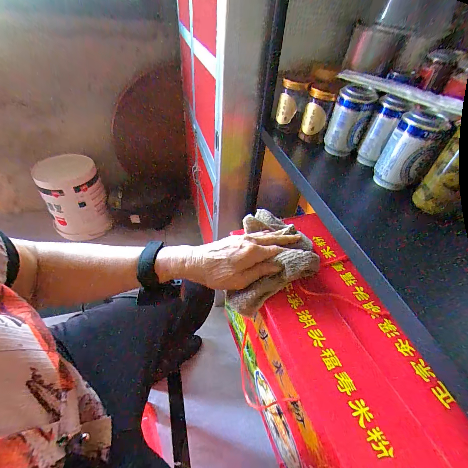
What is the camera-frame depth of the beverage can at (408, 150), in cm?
40.5
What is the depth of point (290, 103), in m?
0.513
